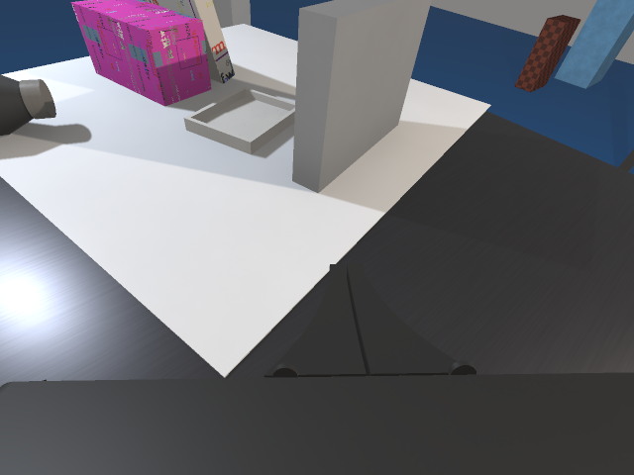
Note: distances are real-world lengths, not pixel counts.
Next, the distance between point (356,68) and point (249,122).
0.139 meters
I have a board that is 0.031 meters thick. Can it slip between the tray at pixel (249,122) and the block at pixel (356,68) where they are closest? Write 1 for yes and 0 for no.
1
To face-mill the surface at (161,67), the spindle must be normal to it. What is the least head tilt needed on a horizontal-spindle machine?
1 degree
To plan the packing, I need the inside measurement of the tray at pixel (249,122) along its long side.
0.083 meters
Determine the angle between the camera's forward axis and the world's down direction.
45 degrees
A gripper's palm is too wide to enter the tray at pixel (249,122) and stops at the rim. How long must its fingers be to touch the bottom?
0.008 meters
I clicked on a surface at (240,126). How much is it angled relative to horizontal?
0 degrees
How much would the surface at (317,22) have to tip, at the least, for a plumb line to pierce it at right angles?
90 degrees
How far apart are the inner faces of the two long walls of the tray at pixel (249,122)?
0.065 meters
